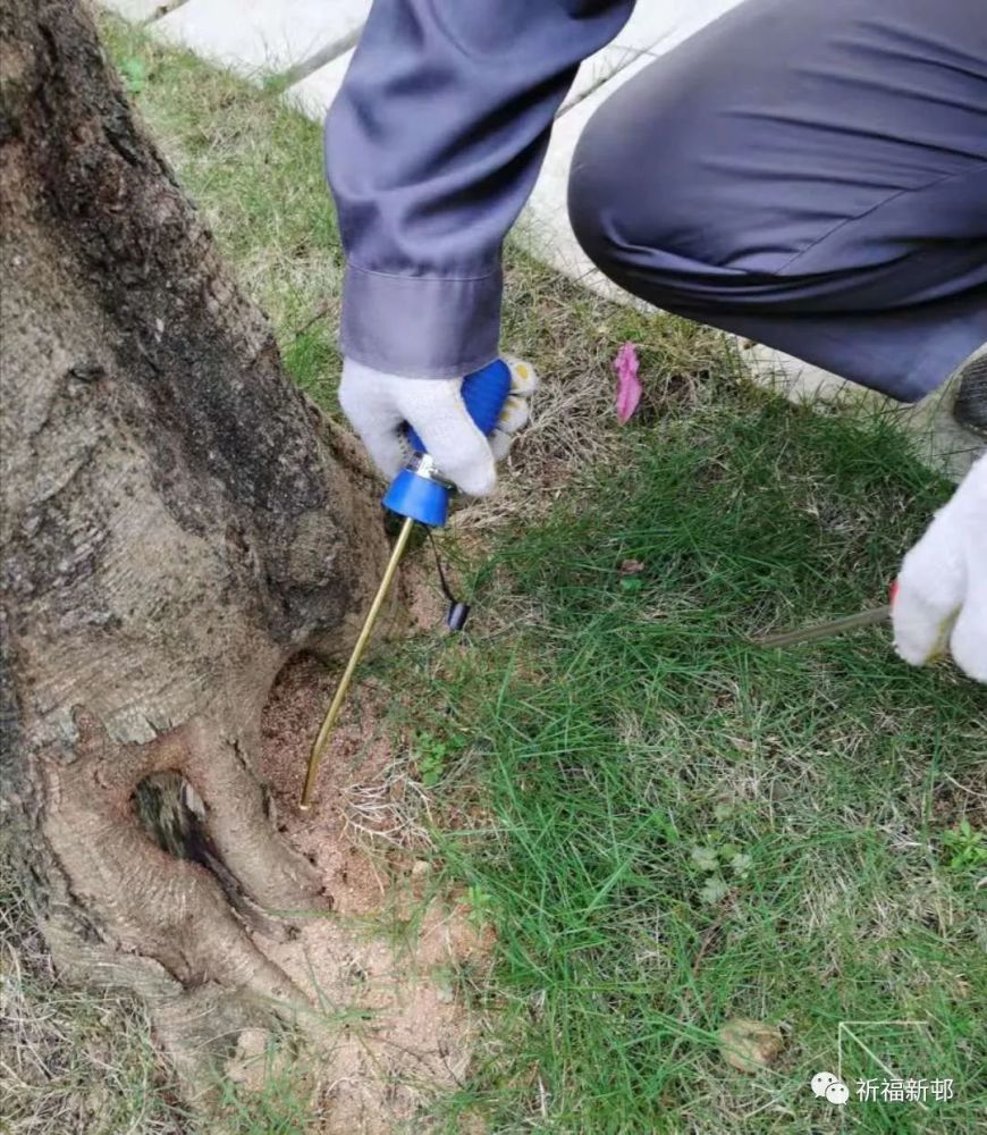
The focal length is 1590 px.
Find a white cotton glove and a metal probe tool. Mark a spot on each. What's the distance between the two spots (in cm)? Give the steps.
White cotton glove: at (432, 421), depth ≈ 98.2 cm
Metal probe tool: at (414, 509), depth ≈ 100.0 cm
Difference in the image plane ≈ 5.5 cm
Depth difference = 100.0 - 98.2 = 1.8 cm
Total distance = sqrt(difference in the image plane^2 + depth difference^2) = sqrt(5.5^2 + 1.8^2) = 5.8 cm
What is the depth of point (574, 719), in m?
1.128
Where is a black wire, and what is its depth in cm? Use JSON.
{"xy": [441, 572], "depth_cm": 117.1}
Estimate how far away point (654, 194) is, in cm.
113.5
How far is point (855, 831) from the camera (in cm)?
108.4
